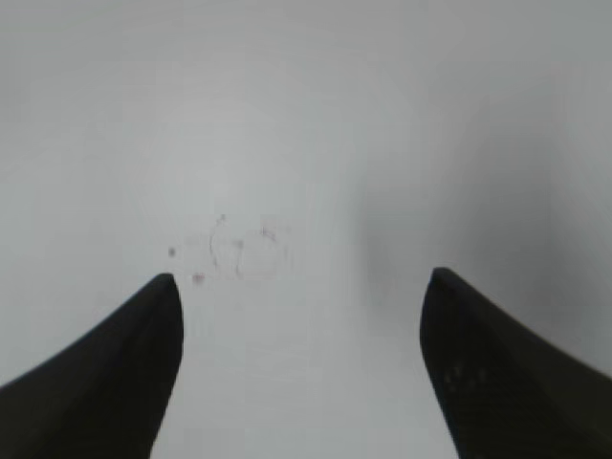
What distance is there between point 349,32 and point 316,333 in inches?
7.70

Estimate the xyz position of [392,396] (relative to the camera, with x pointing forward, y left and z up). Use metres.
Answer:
(0.322, -0.058, -0.126)

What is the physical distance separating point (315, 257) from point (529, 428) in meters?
0.239

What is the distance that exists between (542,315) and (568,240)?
0.168ft

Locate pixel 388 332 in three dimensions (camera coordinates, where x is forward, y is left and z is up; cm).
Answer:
(31.5, -5.4, -8.0)

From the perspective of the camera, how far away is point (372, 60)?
29.1cm

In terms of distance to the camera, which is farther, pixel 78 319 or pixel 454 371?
pixel 78 319

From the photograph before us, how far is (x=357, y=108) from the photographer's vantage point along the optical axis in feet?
0.968

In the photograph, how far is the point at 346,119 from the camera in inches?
11.66

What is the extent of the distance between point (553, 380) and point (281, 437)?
0.295m

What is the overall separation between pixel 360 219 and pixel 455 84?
0.333ft

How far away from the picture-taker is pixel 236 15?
29.2 centimetres

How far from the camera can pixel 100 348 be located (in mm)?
83

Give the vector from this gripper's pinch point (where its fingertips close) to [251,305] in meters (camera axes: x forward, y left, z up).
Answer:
(0.195, 0.037, -0.037)

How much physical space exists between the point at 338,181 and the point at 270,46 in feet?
0.308

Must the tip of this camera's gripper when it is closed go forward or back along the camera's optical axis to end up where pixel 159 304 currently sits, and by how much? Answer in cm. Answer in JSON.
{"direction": "back", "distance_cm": 2.0}

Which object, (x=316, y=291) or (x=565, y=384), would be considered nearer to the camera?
(x=565, y=384)

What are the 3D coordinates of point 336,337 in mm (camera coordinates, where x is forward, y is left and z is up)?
(317, -19, -84)

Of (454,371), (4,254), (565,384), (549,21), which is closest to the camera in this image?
(565,384)

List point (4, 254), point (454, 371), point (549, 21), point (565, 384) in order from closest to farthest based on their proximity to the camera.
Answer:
1. point (565, 384)
2. point (454, 371)
3. point (549, 21)
4. point (4, 254)

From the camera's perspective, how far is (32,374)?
7.6 centimetres

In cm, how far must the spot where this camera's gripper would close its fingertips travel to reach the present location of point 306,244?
18.7

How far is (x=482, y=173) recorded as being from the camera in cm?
29.6

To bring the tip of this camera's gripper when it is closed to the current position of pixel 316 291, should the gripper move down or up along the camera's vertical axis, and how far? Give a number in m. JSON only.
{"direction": "down", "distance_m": 0.027}

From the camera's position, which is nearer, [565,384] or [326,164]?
[565,384]

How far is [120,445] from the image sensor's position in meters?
0.082

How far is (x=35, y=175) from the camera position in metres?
0.310
